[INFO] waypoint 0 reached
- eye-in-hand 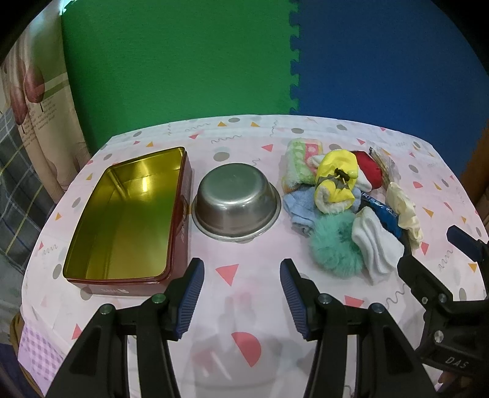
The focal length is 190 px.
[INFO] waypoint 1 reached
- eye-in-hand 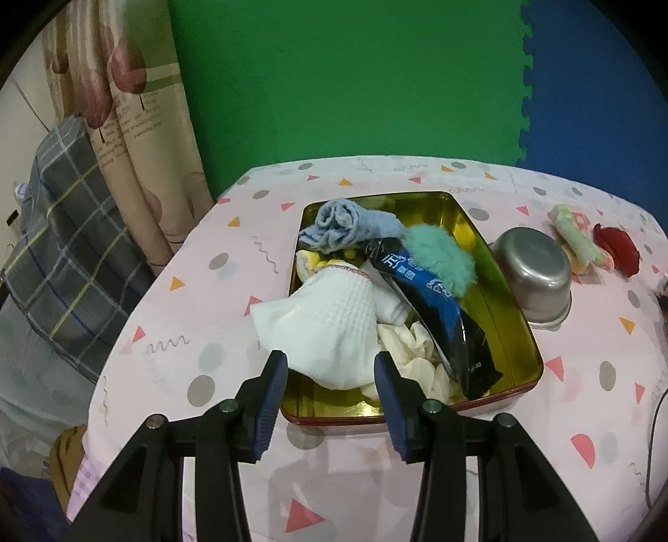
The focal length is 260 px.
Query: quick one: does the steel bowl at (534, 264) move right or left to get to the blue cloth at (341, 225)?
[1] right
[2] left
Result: [2] left
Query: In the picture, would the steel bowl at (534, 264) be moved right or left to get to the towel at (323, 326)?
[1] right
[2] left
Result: [2] left
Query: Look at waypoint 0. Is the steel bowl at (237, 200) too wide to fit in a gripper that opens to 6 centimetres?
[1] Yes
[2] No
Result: [1] Yes
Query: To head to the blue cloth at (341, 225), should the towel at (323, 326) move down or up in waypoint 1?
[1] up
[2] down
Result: [1] up
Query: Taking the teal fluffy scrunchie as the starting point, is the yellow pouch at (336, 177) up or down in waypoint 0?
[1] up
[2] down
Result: [1] up
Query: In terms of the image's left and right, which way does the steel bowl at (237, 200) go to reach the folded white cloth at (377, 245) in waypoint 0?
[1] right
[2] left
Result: [1] right
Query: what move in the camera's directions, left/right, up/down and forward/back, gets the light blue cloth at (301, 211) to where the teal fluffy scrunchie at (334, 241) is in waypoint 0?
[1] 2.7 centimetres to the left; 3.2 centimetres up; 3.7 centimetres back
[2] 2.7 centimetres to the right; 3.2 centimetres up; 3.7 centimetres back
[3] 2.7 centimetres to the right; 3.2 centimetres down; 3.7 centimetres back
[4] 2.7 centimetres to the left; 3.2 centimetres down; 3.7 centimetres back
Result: [3] 2.7 centimetres to the right; 3.2 centimetres down; 3.7 centimetres back
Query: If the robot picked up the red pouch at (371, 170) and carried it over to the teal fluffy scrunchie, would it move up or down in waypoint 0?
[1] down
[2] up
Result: [1] down
